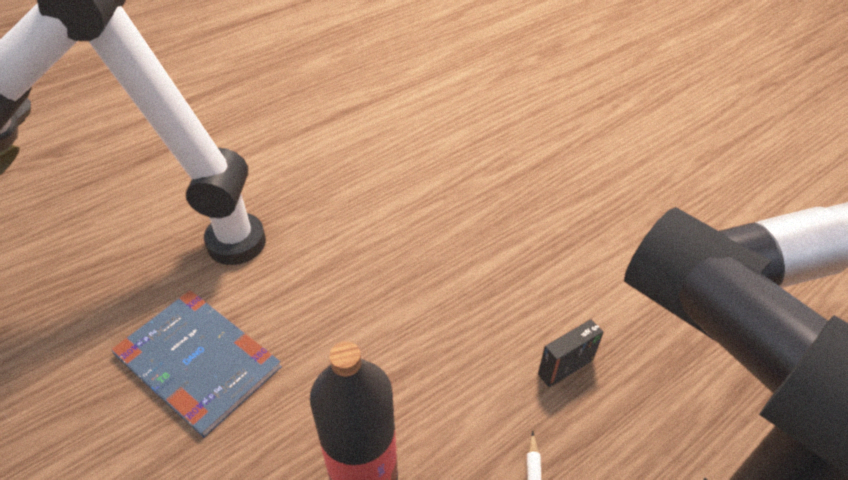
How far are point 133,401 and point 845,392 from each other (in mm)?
874

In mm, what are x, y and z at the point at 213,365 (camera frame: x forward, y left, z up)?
(962, 312, -186)

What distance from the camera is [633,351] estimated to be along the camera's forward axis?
1.00m

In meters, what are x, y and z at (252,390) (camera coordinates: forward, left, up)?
(0.947, 0.250, -0.220)

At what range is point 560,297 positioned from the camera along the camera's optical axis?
1.07m

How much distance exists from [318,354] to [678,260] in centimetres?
56.9

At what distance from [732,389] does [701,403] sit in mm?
57

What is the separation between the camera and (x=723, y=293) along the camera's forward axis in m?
0.58

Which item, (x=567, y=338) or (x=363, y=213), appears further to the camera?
(x=363, y=213)

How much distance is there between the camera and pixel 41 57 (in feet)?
2.66

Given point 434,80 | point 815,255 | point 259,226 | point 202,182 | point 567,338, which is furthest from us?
point 434,80

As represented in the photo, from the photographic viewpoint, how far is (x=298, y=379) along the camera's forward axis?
0.96 metres

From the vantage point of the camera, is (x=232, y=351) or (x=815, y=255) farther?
(x=232, y=351)

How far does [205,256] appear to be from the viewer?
1127 millimetres

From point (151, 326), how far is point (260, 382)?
20.5 centimetres

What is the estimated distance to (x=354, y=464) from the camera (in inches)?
28.17

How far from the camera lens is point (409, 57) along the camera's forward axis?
1554 millimetres
